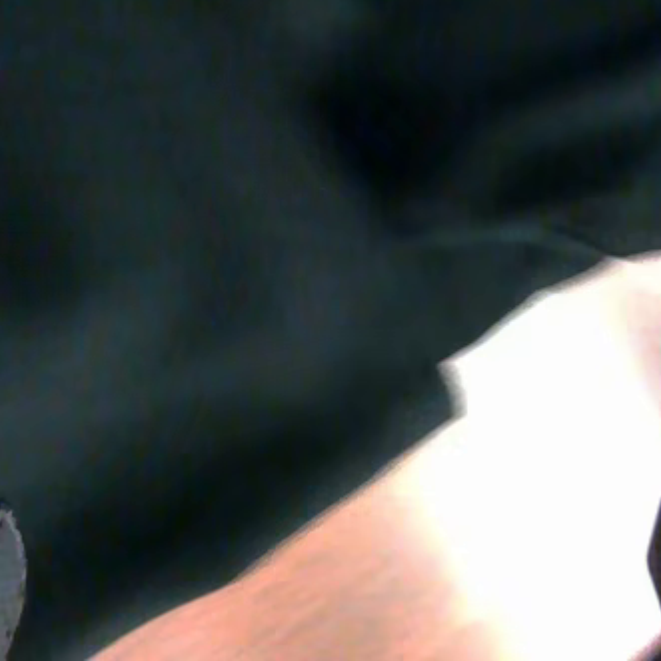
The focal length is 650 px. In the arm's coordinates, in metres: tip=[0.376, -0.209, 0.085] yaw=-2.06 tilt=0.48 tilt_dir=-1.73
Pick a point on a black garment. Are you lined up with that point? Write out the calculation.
Black garment: pixel (332, 90)
Where the gripper would land: (185, 330)
Error right in the image ~ 0.037 m
Error up in the image ~ 0.063 m
Image right, in the arm's axes = (cos(yaw), sin(yaw)) = (cos(-2.06), sin(-2.06)) = (-0.470, -0.883)
Image up, in the arm's axes = (-sin(yaw), cos(yaw)) = (0.883, -0.470)
Move = error right * image right + error up * image up = 0.037 * (-0.470, -0.883) + 0.063 * (0.883, -0.470) = (0.038, -0.062) m
Goal = tip + move = (0.376, -0.209) + (0.038, -0.062) = (0.414, -0.271) m
Distance to move = sqrt(0.038**2 + (-0.062)**2) = 0.073 m
Lined up (within 0.02 m)? 0.073 >= 0.02, so no
